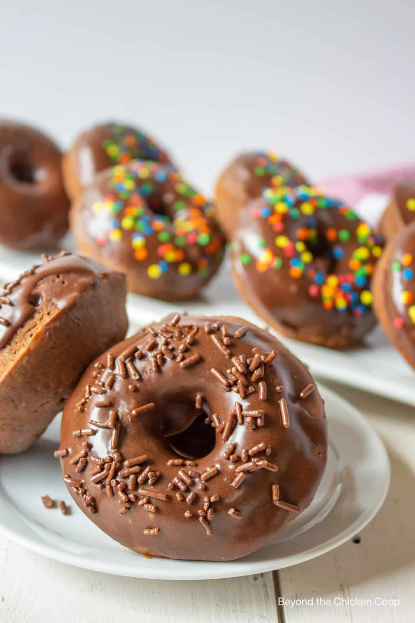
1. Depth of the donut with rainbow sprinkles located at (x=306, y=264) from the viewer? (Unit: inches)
16.5
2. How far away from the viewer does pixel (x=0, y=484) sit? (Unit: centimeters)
30.8
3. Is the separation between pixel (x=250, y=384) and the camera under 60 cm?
yes
